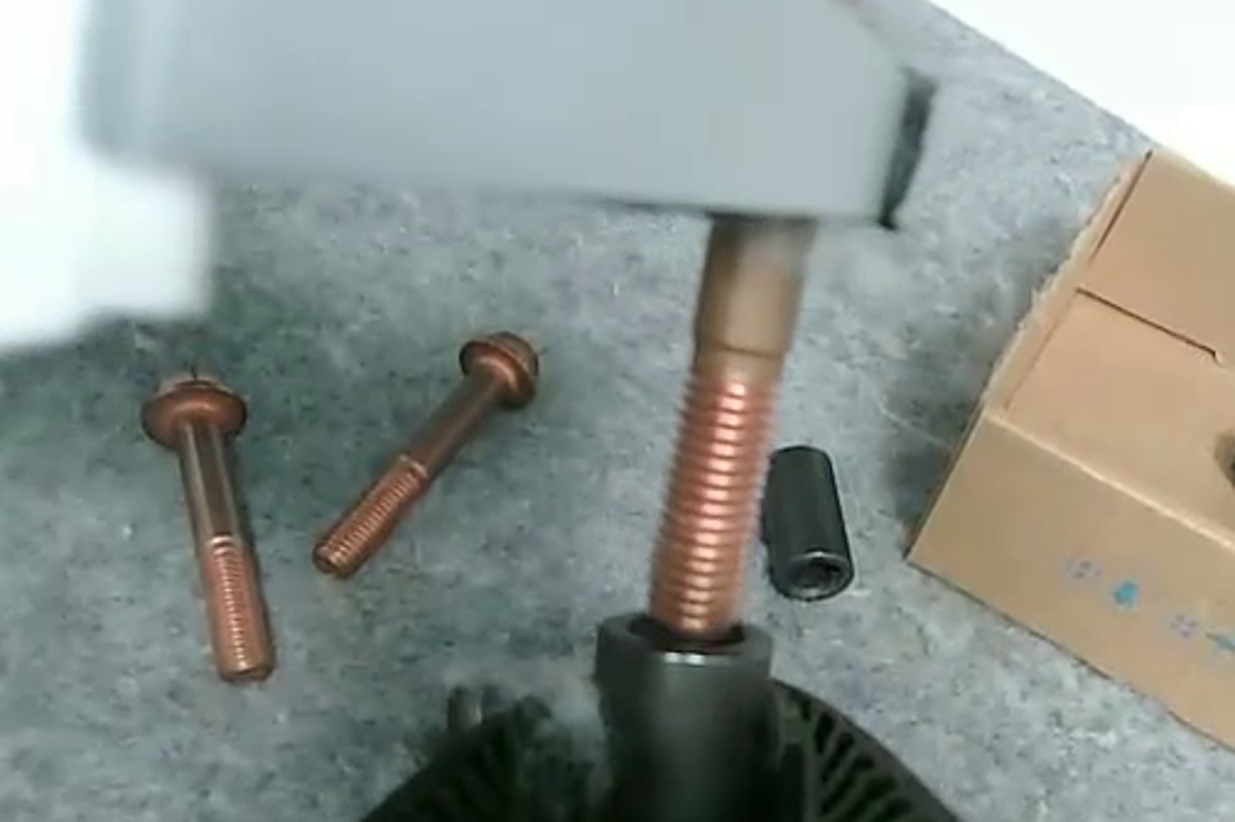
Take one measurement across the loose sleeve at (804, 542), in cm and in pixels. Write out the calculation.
Real span ≈ 3.8 cm
Edges: (786, 447), (816, 599)
Span in pixels = √((816 − 786)² + (599 − 447)²) = 155 px
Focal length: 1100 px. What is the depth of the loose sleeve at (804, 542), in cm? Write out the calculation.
Depth = focal length × real span ÷ span in pixels = 1100 × 3.8 ÷ 155 = 27.0 cm
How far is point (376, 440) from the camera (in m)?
0.255
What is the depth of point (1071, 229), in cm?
38.9
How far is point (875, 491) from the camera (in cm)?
28.1
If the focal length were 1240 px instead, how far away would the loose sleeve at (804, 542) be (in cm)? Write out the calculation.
Depth = focal length × real span ÷ span in pixels = 1240 × 3.8 ÷ 155 = 30.4 cm
